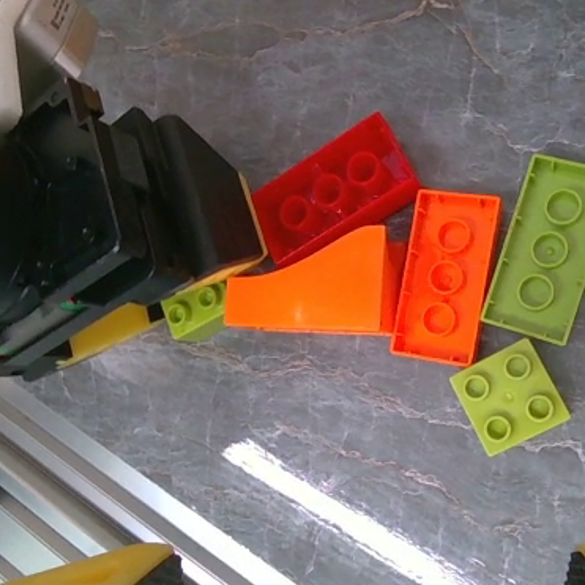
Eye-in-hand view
**Suppose the arm on whichever side of the frame is closer handles the lime plate at [551, 248]. Is that the left-side arm?
A. no B. yes**
A

**Coming at the orange wedge from the side opposite the orange brick at [447, 275]: is that the right or left in the camera image?
A. left B. right**
A

**Suppose you trimmed away the left half of the picture. Would most of the lime plate at [551, 248] remain?
A. no B. yes**
B

